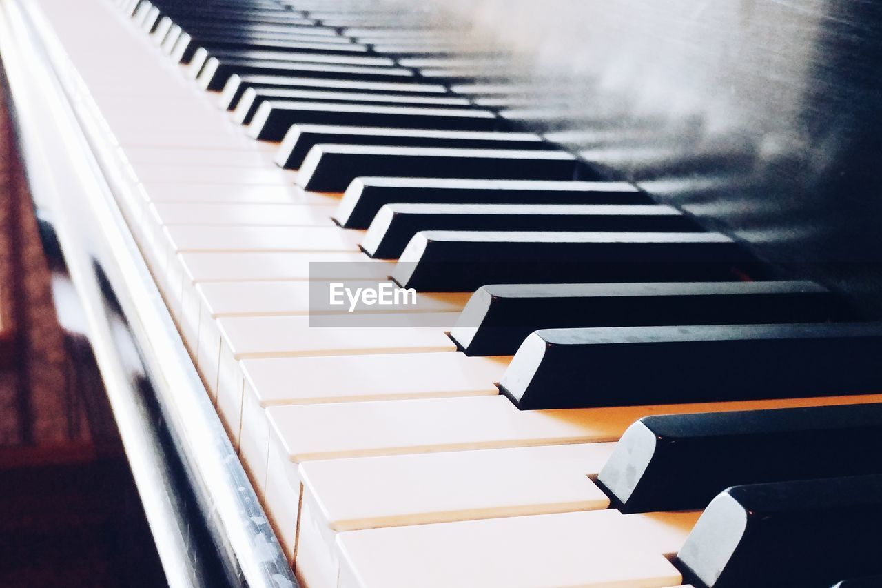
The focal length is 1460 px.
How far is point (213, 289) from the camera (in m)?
0.260
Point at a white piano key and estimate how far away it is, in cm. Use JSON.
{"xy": [437, 491], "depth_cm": 20.8}
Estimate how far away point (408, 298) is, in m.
0.268
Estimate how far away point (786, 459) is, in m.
0.216
